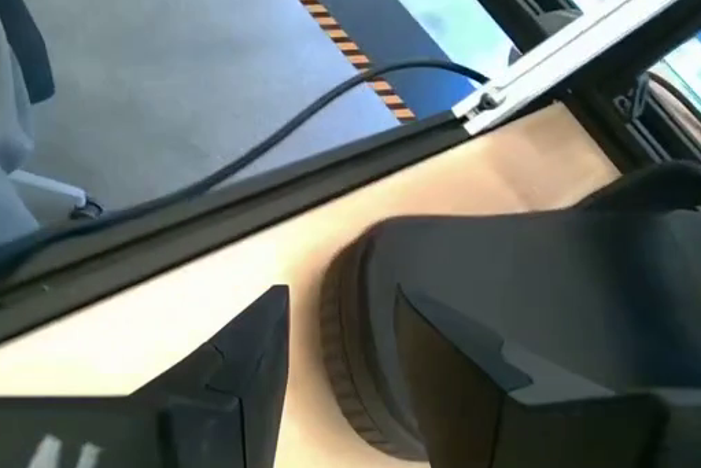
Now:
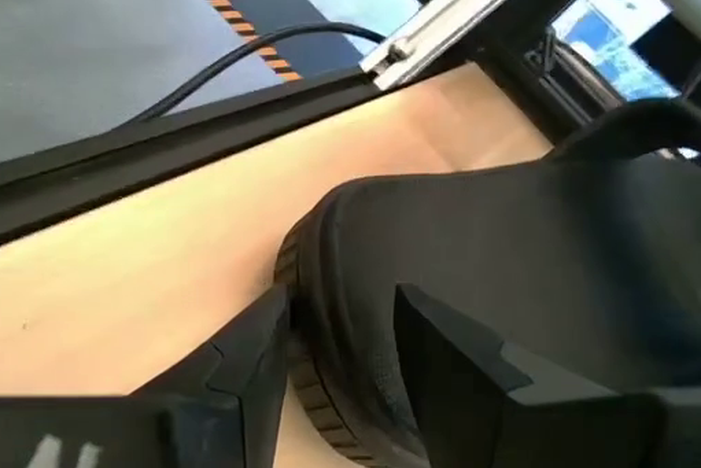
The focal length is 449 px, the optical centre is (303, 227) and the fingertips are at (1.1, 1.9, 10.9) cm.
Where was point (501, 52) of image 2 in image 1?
[590, 97]
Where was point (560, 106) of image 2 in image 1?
[643, 150]
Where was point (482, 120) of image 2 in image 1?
[564, 162]
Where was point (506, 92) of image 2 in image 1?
[592, 135]
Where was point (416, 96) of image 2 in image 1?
[502, 139]
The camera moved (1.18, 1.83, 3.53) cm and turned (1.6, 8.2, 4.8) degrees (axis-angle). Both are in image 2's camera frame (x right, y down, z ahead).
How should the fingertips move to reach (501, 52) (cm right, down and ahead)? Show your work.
Same point in image 1: (590, 97)
Lens distortion: small
Corrected for the turn = (590, 97) rotated by (-1.6, -8.2, -4.8) degrees = (495, 100)
Parallax in y = 100 - 52 = 48 px
Pixels from centre = 100 - 227 = -127 px
Depth = (focal length * move down - pixels from centre * move ahead) / parallax = (449 * 1.83 - (-127) * 3.53) / 48 = (821.67 - (-448.31)) / 48 = 1269.98 / 48 = 26.5 cm
Right of the camera = (x - centre x) * depth / focal length = (501 - 303) * 26.5 / 449 = 11.7 cm
Down from the camera = (y - centre y) * depth / focal length = (52 - 227) * 26.5 / 449 = -10.3 cm
From the fingertips = (right, down, depth) - fingertips = (11.7, -10.3, 26.5) - (1.1, 1.9, 10.9) = (10.6, -12.2, 15.6) cm
Between the fingers? no
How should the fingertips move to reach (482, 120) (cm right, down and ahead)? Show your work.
Same point in image 1: (564, 162)
Lens distortion: small
Corrected for the turn = (564, 162) rotated by (-1.6, -8.2, -4.8) degrees = (478, 161)
Parallax in y = 161 - 120 = 41 px
Pixels from centre = 161 - 227 = -66 px
Depth = (focal length * move down - pixels from centre * move ahead) / parallax = (449 * 1.83 - (-66) * 3.53) / 41 = (821.67 - (-232.98)) / 41 = 1054.65 / 41 = 25.7 cm
Right of the camera = (x - centre x) * depth / focal length = (482 - 303) * 25.7 / 449 = 10.2 cm
Down from the camera = (y - centre y) * depth / focal length = (120 - 227) * 25.7 / 449 = -6.1 cm
From the fingertips = (right, down, depth) - fingertips = (10.2, -6.1, 25.7) - (1.1, 1.9, 10.9) = (9.1, -8.0, 14.8) cm
Between the fingers? no
